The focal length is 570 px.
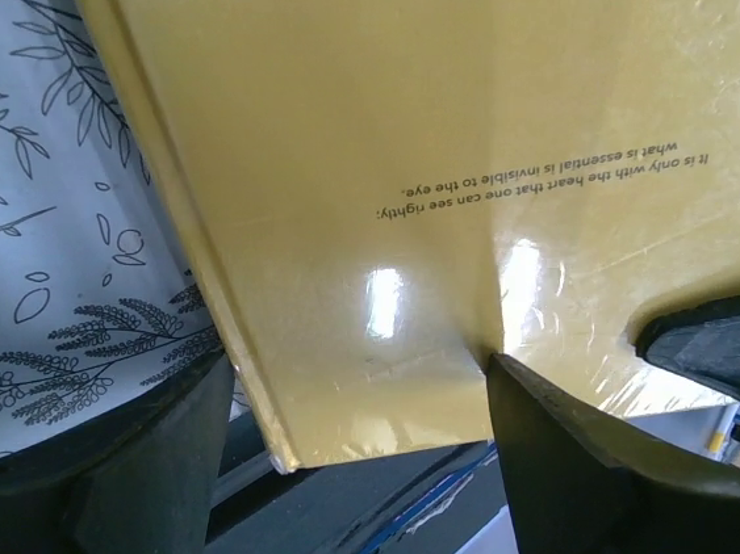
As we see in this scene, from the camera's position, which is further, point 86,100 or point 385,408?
point 385,408

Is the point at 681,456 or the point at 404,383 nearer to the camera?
the point at 681,456

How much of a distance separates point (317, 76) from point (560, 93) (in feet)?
0.151

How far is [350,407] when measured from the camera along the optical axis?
6.01 inches

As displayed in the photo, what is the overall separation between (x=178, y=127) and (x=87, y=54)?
0.076 ft

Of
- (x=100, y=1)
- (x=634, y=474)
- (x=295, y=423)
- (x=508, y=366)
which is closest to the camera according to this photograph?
(x=634, y=474)

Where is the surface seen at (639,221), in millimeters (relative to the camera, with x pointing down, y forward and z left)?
(-12, 125, -60)

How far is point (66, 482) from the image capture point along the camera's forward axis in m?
0.064

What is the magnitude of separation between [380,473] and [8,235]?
16.4 cm

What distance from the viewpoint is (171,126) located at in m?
0.105

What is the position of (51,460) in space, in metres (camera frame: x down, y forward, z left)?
(0.025, 0.076, 0.043)

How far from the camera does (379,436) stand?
160 millimetres

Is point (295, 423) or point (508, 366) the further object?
point (295, 423)

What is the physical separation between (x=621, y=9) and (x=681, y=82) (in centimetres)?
1.9

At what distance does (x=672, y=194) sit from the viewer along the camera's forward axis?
0.398 ft

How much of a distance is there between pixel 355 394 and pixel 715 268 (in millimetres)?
94

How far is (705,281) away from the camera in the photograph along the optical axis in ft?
0.449

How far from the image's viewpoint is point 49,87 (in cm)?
10.5

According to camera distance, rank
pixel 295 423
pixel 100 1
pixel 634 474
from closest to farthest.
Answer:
1. pixel 634 474
2. pixel 100 1
3. pixel 295 423

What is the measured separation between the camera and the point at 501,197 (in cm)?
11.9

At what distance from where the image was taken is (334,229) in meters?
0.121

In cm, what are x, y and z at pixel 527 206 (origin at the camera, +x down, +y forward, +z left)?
(-1.5, 12.1, -3.4)
